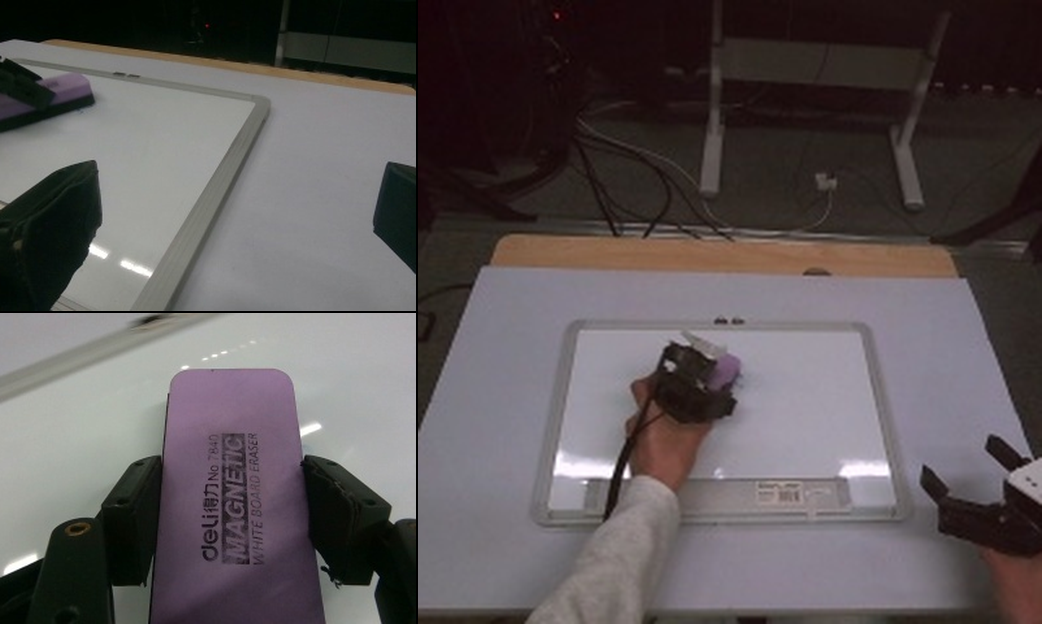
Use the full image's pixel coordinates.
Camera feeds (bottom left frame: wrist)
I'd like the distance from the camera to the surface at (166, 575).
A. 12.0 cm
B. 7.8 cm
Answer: B.
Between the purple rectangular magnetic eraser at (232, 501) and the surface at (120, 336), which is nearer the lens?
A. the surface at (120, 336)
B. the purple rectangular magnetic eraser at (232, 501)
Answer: B.
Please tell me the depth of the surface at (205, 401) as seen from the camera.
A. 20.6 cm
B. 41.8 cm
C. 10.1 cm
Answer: C.
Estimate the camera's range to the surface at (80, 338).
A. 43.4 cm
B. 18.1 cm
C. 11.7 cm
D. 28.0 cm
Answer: B.
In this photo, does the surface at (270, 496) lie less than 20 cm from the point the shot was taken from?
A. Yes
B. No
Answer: A.
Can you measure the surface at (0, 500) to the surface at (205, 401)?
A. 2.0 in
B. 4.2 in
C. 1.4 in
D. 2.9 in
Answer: B.
